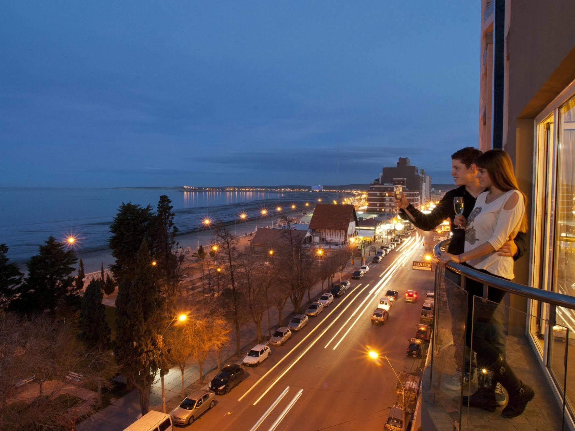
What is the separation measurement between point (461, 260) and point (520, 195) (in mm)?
663

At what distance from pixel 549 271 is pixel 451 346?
2258 millimetres

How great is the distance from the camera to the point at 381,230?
5365cm

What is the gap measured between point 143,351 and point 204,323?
234 cm

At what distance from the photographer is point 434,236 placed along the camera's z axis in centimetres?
3228

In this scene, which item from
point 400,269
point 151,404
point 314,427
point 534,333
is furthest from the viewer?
point 400,269

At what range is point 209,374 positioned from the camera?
15.6 meters

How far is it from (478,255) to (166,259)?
70.8ft

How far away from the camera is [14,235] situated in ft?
198

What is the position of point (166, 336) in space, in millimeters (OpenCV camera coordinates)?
(-4841, 4875, 14292)

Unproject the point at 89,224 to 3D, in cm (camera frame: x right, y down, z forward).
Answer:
(-4154, 196, 7512)

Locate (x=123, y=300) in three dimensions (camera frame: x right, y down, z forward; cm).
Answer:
(-600, 312, 1306)

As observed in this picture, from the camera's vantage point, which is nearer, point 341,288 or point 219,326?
point 219,326

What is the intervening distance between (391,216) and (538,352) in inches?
2324

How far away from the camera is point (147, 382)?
41.7 feet

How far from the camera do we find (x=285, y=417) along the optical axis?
11.9m

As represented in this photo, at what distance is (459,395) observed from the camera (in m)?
2.66

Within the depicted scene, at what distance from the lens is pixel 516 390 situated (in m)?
2.38

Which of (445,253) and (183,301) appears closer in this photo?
(445,253)

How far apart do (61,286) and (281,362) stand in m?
13.2

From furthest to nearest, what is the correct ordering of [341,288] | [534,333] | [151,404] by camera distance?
[341,288], [151,404], [534,333]

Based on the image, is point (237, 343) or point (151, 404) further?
point (237, 343)

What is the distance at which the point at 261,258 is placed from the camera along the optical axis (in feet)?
81.6
